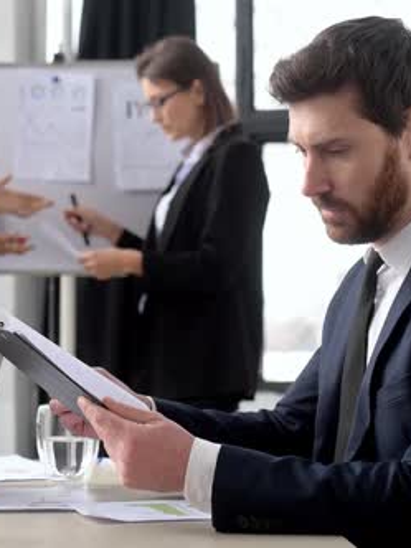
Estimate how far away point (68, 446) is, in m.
1.72
